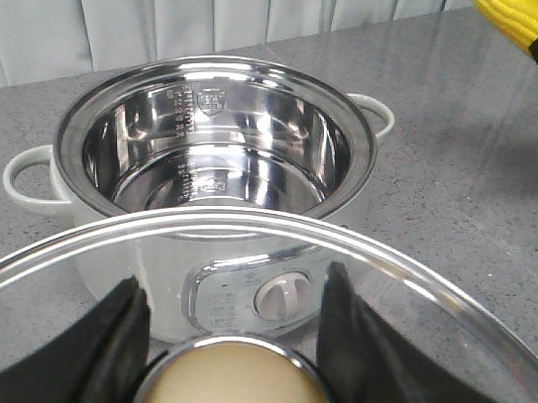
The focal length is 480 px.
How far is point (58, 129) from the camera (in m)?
0.353
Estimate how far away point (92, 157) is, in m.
0.368
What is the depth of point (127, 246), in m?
0.220
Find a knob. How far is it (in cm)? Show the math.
Location: (281, 298)
Edge pixels: (256, 311), (310, 284)
Apparent span = sqrt((310 - 256)**2 + (311 - 284)**2) = 60 px
Actual span ~ 3.9 cm
Distance = focal length * actual span / apparent span = 480 * 3.9 / 60 = 31.2 cm
